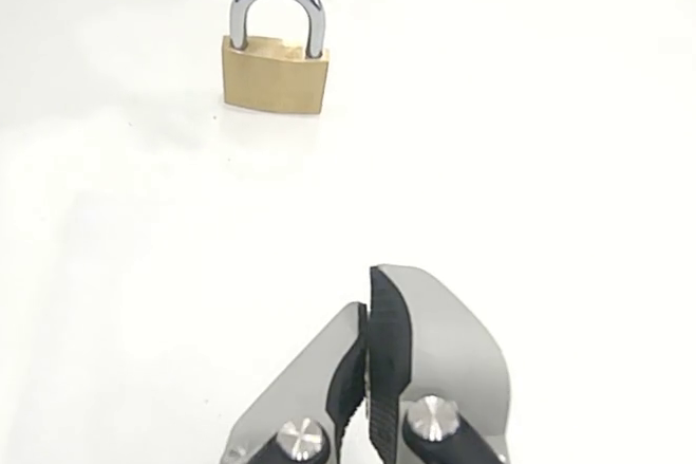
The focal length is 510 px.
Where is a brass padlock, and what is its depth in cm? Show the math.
Pixel: (268, 74)
Opposite edges: (222, 43), (323, 43)
Size in pixels = 323 − 222 = 101 px
Actual size ≈ 4.3 cm
Distance = focal length × actual size ÷ size in pixels = 510 × 4.3 ÷ 101 = 21.7 cm
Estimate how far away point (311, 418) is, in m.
0.094
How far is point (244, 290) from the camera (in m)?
0.197
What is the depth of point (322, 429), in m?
0.087
